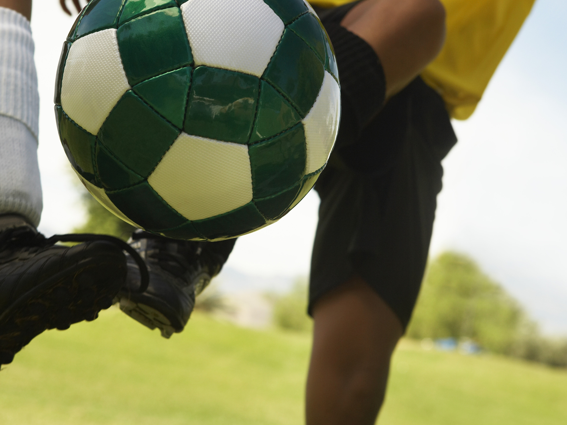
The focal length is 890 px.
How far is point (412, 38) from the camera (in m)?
0.901
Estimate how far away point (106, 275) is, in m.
0.693
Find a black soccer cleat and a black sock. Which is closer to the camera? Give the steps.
Black soccer cleat: at (25, 287), depth ~ 67.1 cm
Black sock: at (356, 82), depth ~ 84.7 cm
Comparison: 67.1 < 84.7
Closer: black soccer cleat
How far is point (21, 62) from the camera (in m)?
0.768
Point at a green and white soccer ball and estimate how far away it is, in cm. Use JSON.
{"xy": [198, 95], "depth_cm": 70.2}
